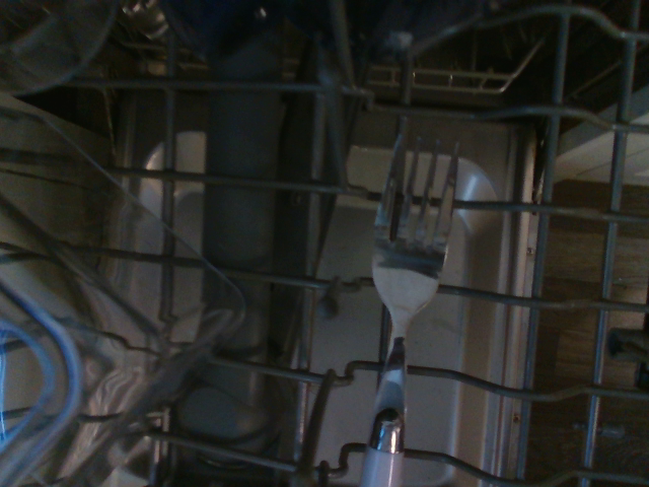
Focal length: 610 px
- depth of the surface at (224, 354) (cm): 22.7
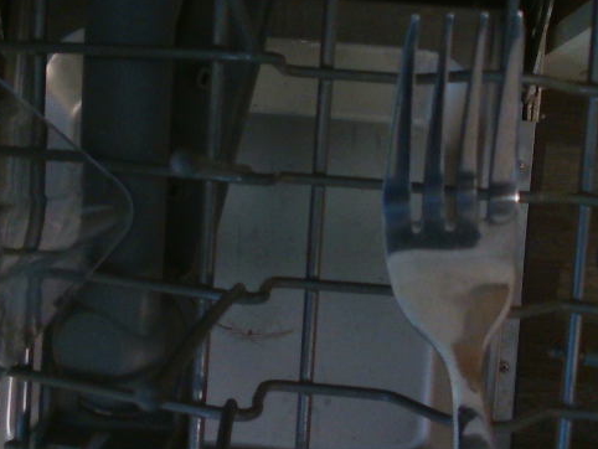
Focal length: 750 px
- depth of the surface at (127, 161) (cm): 21.1
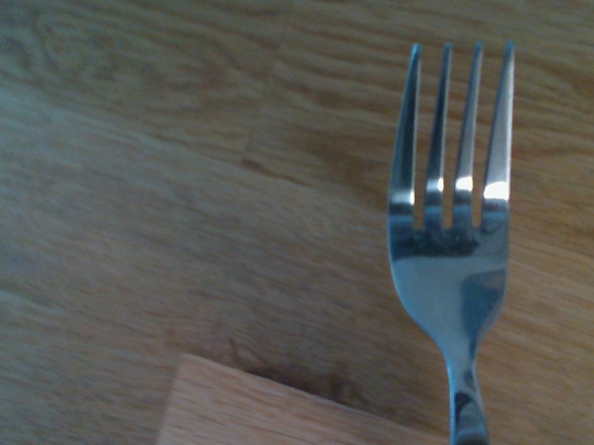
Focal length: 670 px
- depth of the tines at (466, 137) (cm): 16.3
